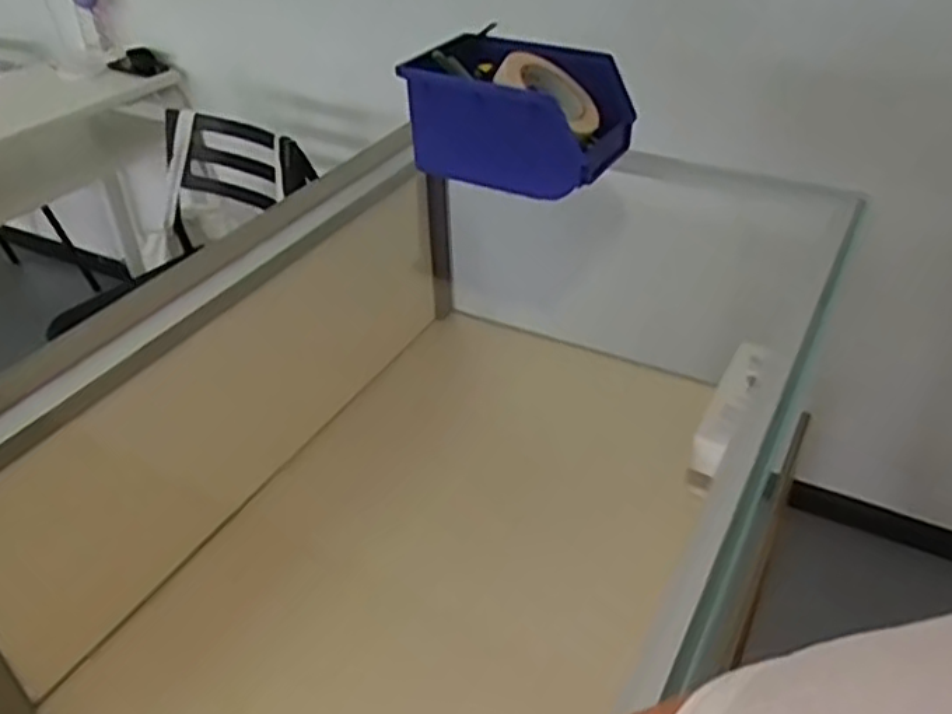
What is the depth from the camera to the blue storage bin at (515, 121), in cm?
85.5
